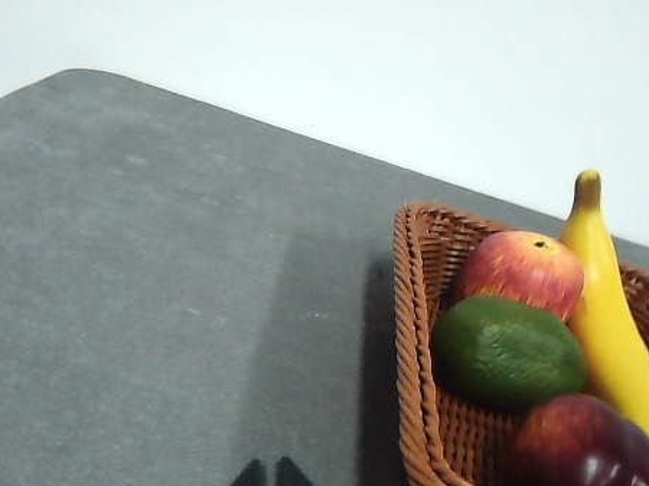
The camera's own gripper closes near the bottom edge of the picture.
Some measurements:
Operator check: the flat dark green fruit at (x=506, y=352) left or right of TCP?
The lateral correction needed for the flat dark green fruit at (x=506, y=352) is to the right.
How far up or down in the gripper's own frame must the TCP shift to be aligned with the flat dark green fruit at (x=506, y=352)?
For the arm to point straight at the flat dark green fruit at (x=506, y=352), its up/down shift in the gripper frame is 0.058 m down.
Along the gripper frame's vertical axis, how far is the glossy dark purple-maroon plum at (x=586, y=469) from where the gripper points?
The gripper's vertical error to the glossy dark purple-maroon plum at (x=586, y=469), expressed in its own frame, is 0.072 m down.
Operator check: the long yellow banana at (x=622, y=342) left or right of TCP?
The lateral correction needed for the long yellow banana at (x=622, y=342) is to the right.
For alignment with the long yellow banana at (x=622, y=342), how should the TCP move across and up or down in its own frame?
The in-plane displacement from the gripper axis to the long yellow banana at (x=622, y=342) amounts to 0.195 m right and 0.070 m down.
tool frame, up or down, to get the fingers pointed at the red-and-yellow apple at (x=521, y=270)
In the gripper's own frame, the vertical direction toward the red-and-yellow apple at (x=521, y=270) is down.
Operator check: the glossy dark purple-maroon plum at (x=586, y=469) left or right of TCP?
The lateral correction needed for the glossy dark purple-maroon plum at (x=586, y=469) is to the right.
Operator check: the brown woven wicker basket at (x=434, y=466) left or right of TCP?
The lateral correction needed for the brown woven wicker basket at (x=434, y=466) is to the right.
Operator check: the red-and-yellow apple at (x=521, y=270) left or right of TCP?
The lateral correction needed for the red-and-yellow apple at (x=521, y=270) is to the right.
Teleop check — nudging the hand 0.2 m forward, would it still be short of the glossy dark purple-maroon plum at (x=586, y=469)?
No.
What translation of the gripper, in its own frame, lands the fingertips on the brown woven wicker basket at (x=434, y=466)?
In the gripper's own frame, the offset from the fingertips to the brown woven wicker basket at (x=434, y=466) is 0.054 m right, 0.054 m down and 0.087 m forward.
